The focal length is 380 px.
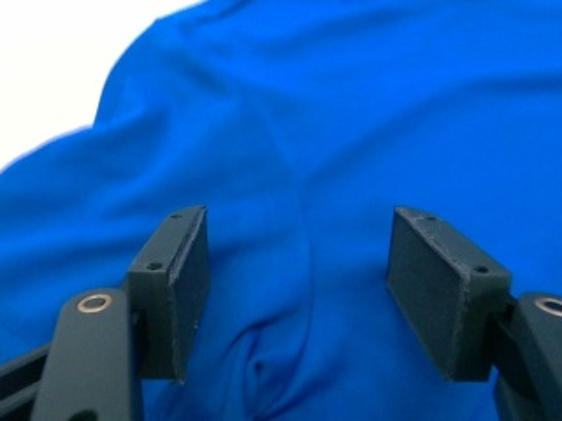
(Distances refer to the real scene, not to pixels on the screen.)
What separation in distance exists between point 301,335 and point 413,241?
0.111 feet

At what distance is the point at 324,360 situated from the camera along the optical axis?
8.8 centimetres

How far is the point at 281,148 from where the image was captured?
12.0cm

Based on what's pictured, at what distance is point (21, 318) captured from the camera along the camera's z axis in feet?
0.29

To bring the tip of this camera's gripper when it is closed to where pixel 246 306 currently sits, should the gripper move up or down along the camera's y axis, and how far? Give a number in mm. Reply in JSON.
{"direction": "down", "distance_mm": 17}

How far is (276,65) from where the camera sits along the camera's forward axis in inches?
5.78

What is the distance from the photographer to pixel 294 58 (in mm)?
151

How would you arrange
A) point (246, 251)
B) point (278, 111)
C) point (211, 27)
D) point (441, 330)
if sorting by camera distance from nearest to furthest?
point (441, 330)
point (246, 251)
point (278, 111)
point (211, 27)

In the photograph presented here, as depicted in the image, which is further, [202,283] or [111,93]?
[111,93]

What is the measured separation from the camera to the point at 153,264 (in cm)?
7.0

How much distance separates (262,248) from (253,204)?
0.046ft

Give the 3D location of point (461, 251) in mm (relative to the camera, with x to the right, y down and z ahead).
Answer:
(34, 8, 74)

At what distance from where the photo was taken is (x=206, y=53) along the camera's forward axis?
0.15 metres

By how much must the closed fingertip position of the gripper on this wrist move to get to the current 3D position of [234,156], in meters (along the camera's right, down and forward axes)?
(-0.020, -0.023, 0.004)

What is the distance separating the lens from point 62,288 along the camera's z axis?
9.3 centimetres

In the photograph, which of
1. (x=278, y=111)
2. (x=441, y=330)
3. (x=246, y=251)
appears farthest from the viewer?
(x=278, y=111)

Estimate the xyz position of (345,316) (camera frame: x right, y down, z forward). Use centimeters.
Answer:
(1.6, 2.6, 9.4)

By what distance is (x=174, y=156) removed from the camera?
4.53 inches

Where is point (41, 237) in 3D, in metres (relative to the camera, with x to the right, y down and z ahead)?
(-0.064, 0.007, 0.098)

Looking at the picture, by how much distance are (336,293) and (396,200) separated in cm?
3.6

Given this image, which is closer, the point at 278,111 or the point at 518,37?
the point at 278,111

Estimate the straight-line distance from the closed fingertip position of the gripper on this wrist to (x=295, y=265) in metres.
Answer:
0.02

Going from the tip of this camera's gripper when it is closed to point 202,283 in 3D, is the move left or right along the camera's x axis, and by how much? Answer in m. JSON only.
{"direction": "left", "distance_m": 0.024}

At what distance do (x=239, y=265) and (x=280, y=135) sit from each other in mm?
47

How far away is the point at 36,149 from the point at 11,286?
0.148 feet

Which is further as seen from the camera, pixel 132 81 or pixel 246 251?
pixel 132 81

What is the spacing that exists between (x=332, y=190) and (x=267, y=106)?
0.132ft
